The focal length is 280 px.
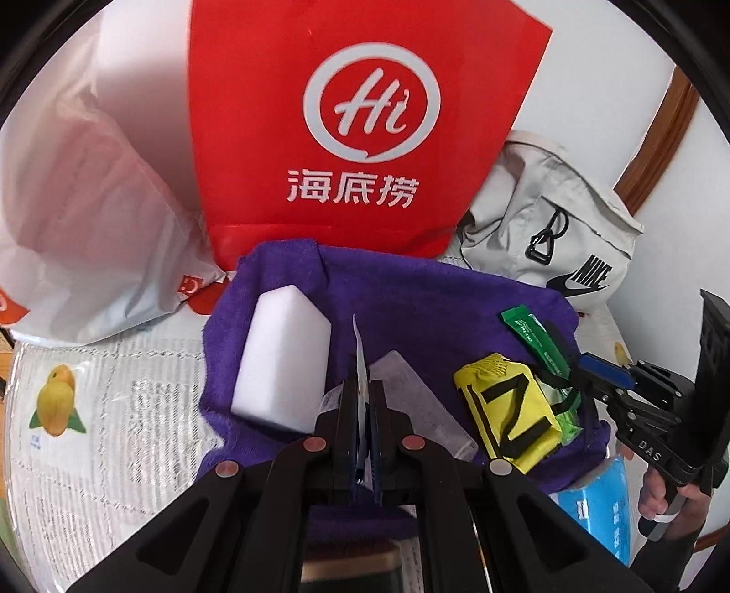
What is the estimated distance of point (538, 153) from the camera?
190 millimetres

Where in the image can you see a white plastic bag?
[81, 220]

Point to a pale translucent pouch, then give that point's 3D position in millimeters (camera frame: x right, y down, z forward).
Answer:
(419,407), at (43, 66, 195)

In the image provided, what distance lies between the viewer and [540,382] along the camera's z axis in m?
0.213

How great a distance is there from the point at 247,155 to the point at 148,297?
4.87 inches

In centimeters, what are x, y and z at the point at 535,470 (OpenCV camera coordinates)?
(14.9, 13.0, 17.7)

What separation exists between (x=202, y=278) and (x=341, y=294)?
125 millimetres

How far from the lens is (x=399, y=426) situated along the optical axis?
8.6 cm

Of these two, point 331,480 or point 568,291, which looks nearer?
point 331,480

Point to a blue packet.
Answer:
[602, 511]

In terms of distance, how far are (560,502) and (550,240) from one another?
0.255m

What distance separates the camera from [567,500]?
14.5 centimetres

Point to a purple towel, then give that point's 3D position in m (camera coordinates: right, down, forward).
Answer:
(410, 292), at (0.046, -0.022, 0.254)

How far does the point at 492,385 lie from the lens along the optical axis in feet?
0.675

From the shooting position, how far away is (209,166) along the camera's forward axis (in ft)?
0.480

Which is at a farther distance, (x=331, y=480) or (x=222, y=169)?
(x=222, y=169)

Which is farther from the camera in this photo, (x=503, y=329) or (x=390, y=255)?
(x=503, y=329)

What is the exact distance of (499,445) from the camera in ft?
0.589

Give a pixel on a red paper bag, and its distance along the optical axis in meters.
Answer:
(365, 119), 0.142 meters

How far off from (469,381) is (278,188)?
20.3cm

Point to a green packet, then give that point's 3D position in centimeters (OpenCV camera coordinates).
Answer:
[538,341], at (17.8, 2.5, 24.0)

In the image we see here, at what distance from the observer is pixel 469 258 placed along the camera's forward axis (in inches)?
12.23

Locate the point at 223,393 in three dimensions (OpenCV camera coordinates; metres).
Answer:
(-0.080, 0.045, 0.145)
